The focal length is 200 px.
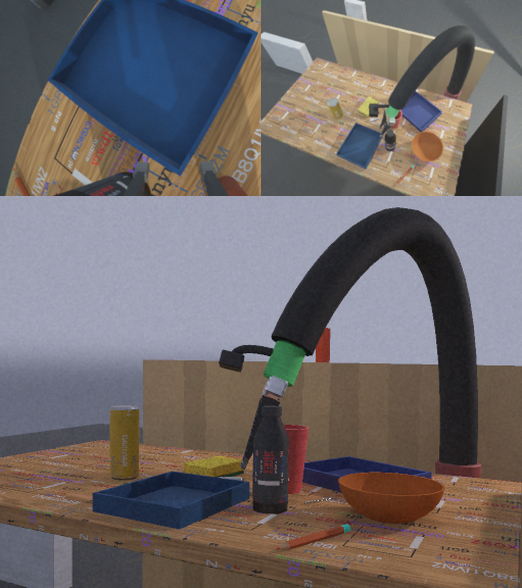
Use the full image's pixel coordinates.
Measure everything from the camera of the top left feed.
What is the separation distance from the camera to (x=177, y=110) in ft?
0.662

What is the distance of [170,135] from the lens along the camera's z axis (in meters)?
0.199

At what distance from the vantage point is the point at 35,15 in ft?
4.181

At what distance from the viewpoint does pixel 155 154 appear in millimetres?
181

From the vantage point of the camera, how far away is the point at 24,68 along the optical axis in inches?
46.72

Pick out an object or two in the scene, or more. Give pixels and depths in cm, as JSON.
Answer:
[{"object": "tray", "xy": [153, 69], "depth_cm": 21.9}, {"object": "pencil", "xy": [25, 193], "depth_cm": 24.8}, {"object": "cylinder", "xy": [235, 193], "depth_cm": 12.3}]

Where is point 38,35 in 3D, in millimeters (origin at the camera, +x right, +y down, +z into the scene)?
(-619, -385, 1204)

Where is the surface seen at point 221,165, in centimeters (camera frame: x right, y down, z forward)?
(8.7, 6.8, 17.9)

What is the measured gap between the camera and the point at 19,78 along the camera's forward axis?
118.7 cm

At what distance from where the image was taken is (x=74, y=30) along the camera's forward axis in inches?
42.98

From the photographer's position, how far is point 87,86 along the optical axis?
0.245 metres
